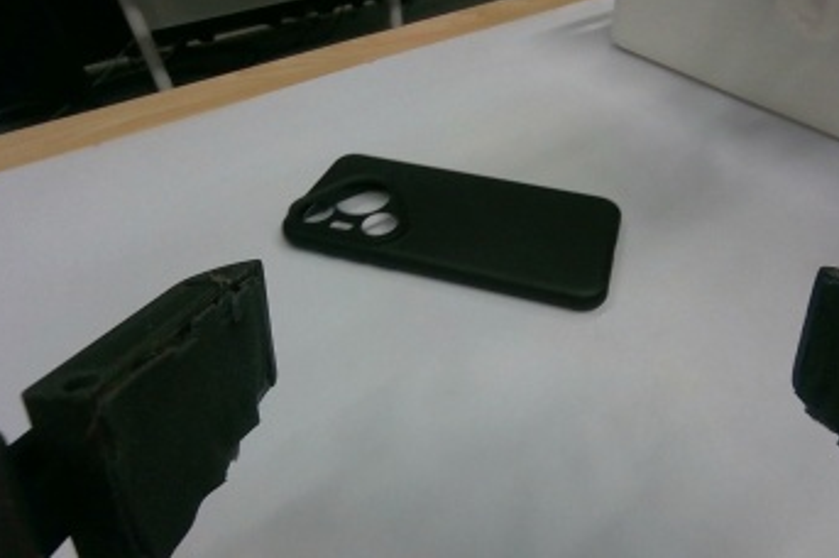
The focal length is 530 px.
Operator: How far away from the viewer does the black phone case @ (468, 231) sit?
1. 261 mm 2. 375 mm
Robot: 1
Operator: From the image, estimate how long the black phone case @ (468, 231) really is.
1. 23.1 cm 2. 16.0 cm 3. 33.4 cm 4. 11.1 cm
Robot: 2
